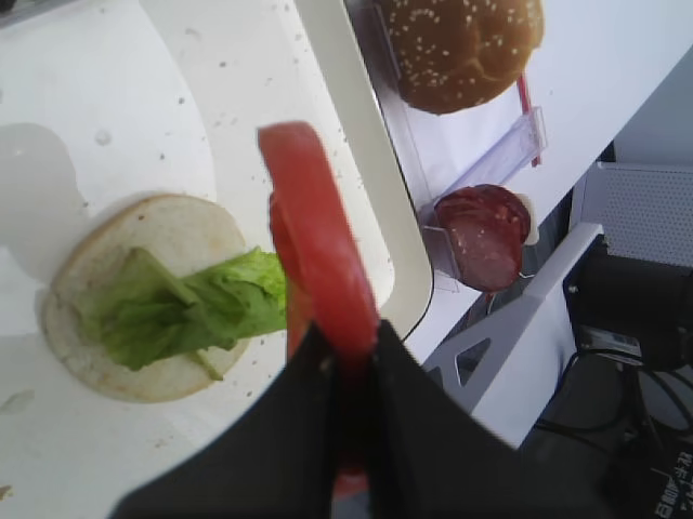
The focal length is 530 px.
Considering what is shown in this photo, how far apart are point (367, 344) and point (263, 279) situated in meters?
0.146

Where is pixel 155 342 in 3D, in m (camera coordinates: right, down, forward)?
(-0.071, 0.040, 0.197)

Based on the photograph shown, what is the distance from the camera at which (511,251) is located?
0.303 m

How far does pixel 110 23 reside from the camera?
0.204 m

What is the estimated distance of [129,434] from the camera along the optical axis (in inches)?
9.08

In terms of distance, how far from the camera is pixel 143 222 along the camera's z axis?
0.686ft

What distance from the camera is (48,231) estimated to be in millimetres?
198

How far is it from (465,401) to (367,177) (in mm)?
309

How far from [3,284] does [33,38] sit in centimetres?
8.8

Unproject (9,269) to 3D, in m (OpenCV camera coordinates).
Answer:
(-0.121, 0.013, 0.191)

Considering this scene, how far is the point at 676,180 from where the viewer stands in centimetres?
164.9

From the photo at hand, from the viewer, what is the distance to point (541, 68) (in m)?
0.435

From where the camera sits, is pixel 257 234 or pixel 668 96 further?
pixel 668 96

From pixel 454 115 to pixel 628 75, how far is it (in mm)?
302

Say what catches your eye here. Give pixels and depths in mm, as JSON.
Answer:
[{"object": "slice", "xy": [319, 261], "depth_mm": 96}]

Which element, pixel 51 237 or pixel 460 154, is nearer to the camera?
pixel 51 237

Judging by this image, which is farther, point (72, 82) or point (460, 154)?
point (460, 154)

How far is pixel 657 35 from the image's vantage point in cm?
59.6
